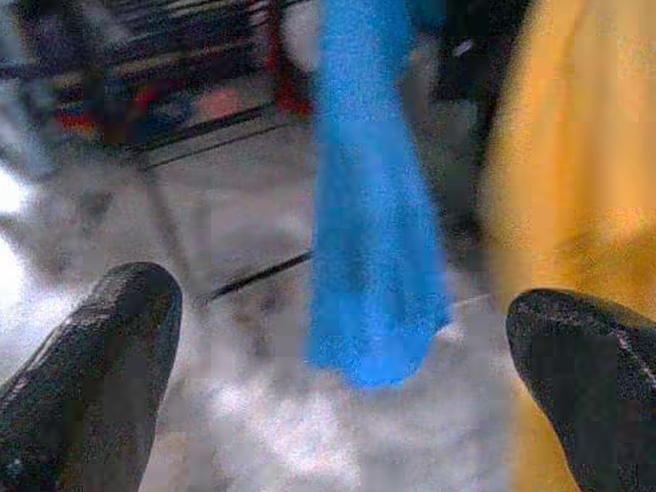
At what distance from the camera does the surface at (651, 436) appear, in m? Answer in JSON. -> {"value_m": 0.066}
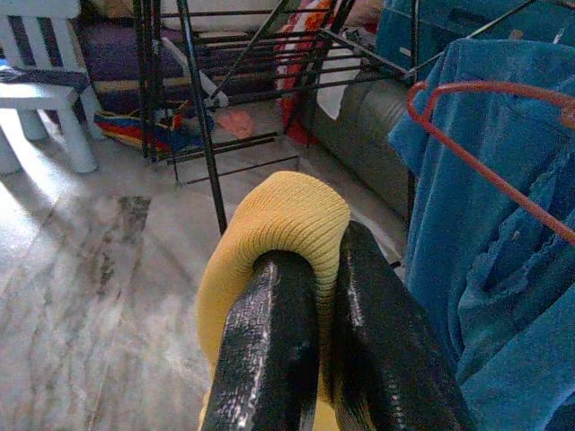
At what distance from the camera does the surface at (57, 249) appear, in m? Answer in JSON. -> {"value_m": 0.984}
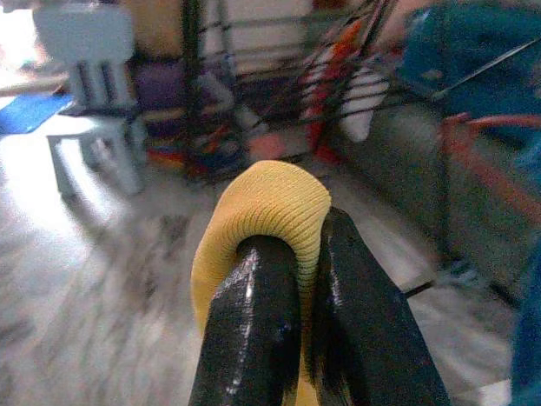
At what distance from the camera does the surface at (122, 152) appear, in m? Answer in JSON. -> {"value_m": 1.208}
